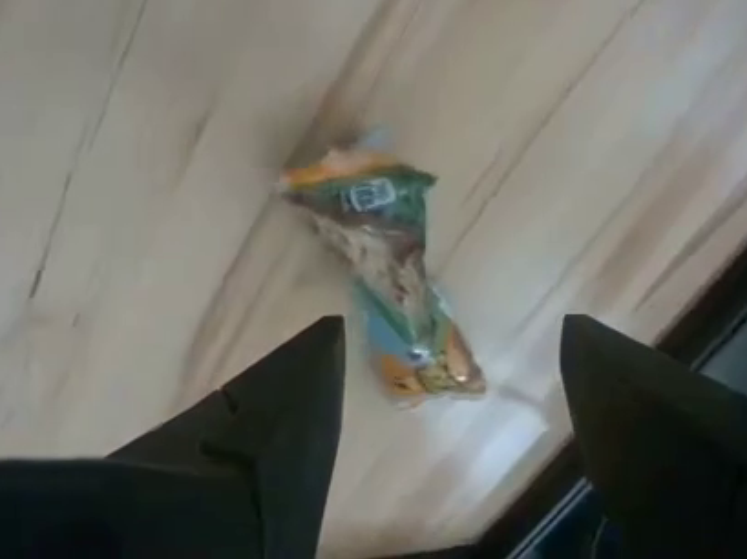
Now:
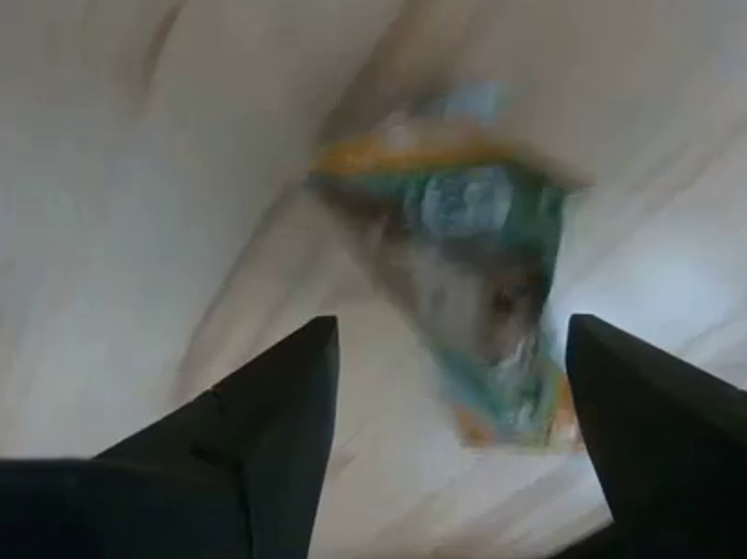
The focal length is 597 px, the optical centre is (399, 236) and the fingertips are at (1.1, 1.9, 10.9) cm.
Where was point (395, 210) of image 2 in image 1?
[335, 208]
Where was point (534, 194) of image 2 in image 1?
[407, 186]
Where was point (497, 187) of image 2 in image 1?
[387, 183]
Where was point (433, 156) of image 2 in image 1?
[353, 172]
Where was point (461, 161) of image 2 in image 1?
[368, 175]
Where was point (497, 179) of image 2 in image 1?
[390, 181]
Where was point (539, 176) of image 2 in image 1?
[412, 178]
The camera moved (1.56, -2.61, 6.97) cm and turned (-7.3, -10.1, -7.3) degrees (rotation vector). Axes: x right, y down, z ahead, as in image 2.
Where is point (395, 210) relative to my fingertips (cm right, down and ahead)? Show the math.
Same point in image 1: (335, 208)
Lens distortion: small
Without the rotation = (335, 208) rotated by (7.3, 10.1, 7.3) degrees = (449, 130)
Parallax in y = 130 - 210 = -80 px
Pixels from centre = 130 - 236 = -106 px
Depth = (focal length * move down - pixels from centre * move ahead) / parallax = (597 * (-2.61) - (-106) * 6.97) / (-80) = (-1558.17 - (-738.82)) / (-80) = -819.35 / (-80) = 10.2 cm
Right of the camera = (x - centre x) * depth / focal length = (395 - 399) * 10.2 / 597 = -0.1 cm
Down from the camera = (y - centre y) * depth / focal length = (210 - 236) * 10.2 / 597 = -0.4 cm
From the fingertips = (right, down, depth) - fingertips = (-0.1, -0.4, 10.2) - (1.1, 1.9, 10.9) = (-1.2, -2.3, -0.7) cm
Would closing now pinch that exact spot? no
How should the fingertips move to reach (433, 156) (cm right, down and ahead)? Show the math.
Same point in image 1: (353, 172)
Lens distortion: small
Without the rotation = (353, 172) rotated by (7.3, 10.1, 7.3) degrees = (472, 95)
Parallax in y = 95 - 156 = -61 px
Pixels from centre = 95 - 236 = -141 px
Depth = (focal length * move down - pixels from centre * move ahead) / parallax = (597 * (-2.61) - (-141) * 6.97) / (-61) = (-1558.17 - (-982.77)) / (-61) = -575.4 / (-61) = 9.4 cm
Right of the camera = (x - centre x) * depth / focal length = (433 - 399) * 9.4 / 597 = 0.5 cm
Down from the camera = (y - centre y) * depth / focal length = (156 - 236) * 9.4 / 597 = -1.3 cm
From the fingertips = (right, down, depth) - fingertips = (0.5, -1.3, 9.4) - (1.1, 1.9, 10.9) = (-0.6, -3.2, -1.5) cm
Would closing now pinch that exact spot? no
